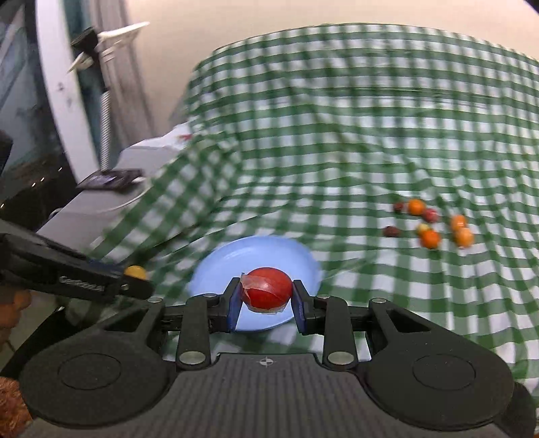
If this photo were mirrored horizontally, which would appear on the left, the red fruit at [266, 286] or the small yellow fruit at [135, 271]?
the red fruit

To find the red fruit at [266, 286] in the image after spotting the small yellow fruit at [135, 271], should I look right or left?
right

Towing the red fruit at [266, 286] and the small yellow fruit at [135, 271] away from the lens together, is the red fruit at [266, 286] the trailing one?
yes

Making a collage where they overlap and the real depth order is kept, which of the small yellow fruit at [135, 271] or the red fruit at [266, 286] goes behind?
the small yellow fruit

